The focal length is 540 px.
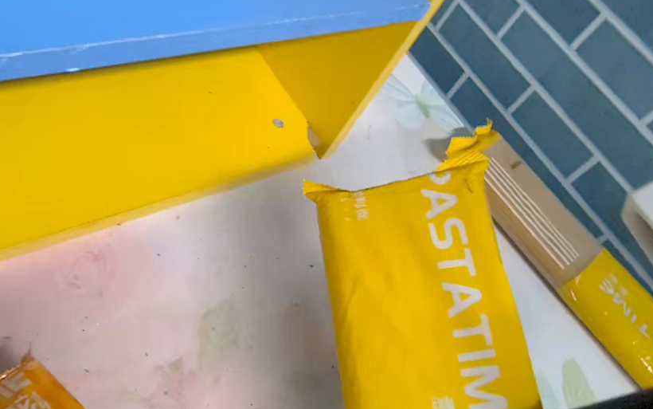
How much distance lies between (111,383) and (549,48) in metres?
0.53

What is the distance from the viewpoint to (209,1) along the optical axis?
0.27 m

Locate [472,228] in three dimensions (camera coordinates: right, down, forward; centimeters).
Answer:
(6.0, 1.2, 25.4)

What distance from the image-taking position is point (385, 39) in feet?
1.32

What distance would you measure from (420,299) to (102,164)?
8.71 inches

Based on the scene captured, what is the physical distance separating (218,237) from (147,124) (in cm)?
9.5

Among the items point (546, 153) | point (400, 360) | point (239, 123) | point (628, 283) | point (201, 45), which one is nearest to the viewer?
point (400, 360)

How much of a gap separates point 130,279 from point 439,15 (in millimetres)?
498

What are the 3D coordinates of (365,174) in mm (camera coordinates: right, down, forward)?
(27, -21, 486)

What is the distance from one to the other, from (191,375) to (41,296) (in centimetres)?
9.9

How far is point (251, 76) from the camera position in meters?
0.46

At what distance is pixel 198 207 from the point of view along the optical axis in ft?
1.23

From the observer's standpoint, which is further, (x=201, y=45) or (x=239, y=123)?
(x=239, y=123)

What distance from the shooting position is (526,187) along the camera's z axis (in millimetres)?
545

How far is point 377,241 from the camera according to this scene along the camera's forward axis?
0.26 metres

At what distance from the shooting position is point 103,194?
32.7 centimetres

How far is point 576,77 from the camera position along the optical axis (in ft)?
1.97

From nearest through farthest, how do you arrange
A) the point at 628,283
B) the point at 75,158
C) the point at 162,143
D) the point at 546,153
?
the point at 75,158 → the point at 162,143 → the point at 628,283 → the point at 546,153

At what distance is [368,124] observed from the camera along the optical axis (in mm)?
530

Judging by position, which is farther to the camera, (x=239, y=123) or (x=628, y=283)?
(x=628, y=283)

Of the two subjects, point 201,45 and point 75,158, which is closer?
point 201,45

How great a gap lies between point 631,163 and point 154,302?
1.566ft

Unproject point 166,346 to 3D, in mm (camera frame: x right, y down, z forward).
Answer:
(-97, 80, 305)
